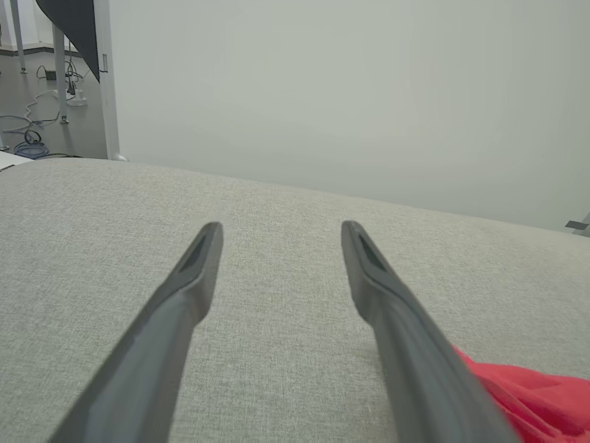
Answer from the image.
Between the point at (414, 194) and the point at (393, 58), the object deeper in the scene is the point at (414, 194).
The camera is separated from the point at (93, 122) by 137.1 centimeters.
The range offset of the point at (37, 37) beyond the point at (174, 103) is 150.9 centimeters.
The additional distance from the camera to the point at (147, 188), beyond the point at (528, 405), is 14.6 centimeters.
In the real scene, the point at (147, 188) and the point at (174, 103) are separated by 31.9 centimeters, point to point.
